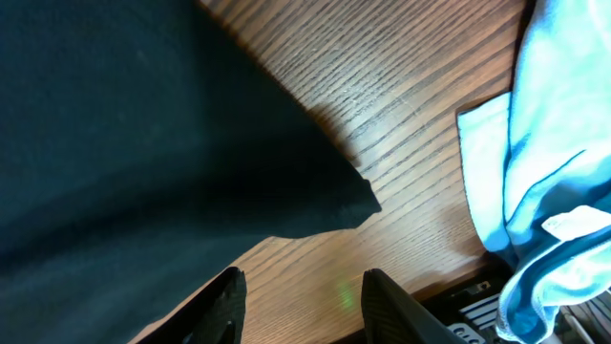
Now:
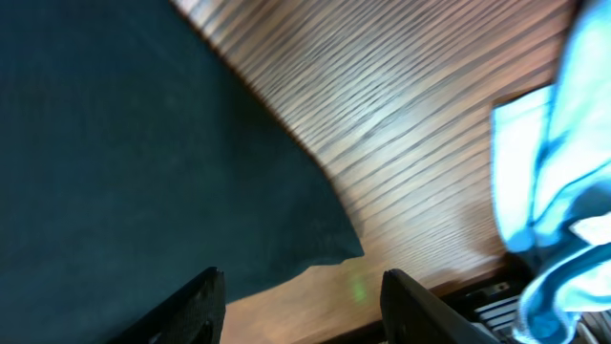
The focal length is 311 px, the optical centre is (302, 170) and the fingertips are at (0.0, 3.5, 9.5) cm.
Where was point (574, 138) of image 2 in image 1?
[534, 140]
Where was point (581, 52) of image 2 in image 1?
[532, 60]
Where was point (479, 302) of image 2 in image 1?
[464, 302]
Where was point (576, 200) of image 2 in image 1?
[543, 198]
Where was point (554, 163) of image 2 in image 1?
[519, 165]
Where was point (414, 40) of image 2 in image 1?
[378, 54]
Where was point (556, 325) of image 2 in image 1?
[535, 320]
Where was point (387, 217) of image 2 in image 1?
[367, 224]
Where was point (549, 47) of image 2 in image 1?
[502, 58]
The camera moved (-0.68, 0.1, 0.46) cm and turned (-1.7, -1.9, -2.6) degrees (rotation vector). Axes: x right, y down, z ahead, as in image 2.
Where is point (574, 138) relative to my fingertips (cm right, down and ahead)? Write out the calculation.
Same point in image 1: (534, 140)
Lens distortion: small
Corrected for the turn = (534, 140) rotated by (1.7, 1.9, 2.6) degrees = (553, 141)
Shift in x = 553 − 574 = -21 px
Pixels from centre = 553 − 302 = 251 px
Depth = (focal length × move right − pixels from centre × move ahead) / shift = (311 × (-0.68) − 251 × 0.46) / (-21) = (-211.48 − 115.46) / (-21) = -326.94 / (-21) = 15.6 cm
Right of the camera ≈ 13.8 cm
Down from the camera ≈ -1.7 cm
From the fingertips = (right, down, depth) − fingertips = (13.8, -1.7, 15.6) − (0.0, 3.5, 9.5) = (13.8, -5.2, 6.1) cm
Is that point where the fingertips would close? no
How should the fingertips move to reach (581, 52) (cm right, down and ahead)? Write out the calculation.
Same point in image 1: (532, 60)
Lens distortion: small
Corrected for the turn = (532, 60) rotated by (1.7, 1.9, 2.6) degrees = (556, 58)
Shift in x = 556 − 581 = -25 px
Pixels from centre = 556 − 302 = 254 px
Depth = (focal length × move right − pixels from centre × move ahead) / shift = (311 × (-0.68) − 254 × 0.46) / (-25) = (-211.48 − 116.84) / (-25) = -328.32 / (-25) = 13.1 cm
Right of the camera ≈ 11.9 cm
Down from the camera ≈ -5.1 cm
From the fingertips = (right, down, depth) − fingertips = (11.9, -5.1, 13.1) − (0.0, 3.5, 9.5) = (11.9, -8.6, 3.6) cm
Is that point where the fingertips would close? no
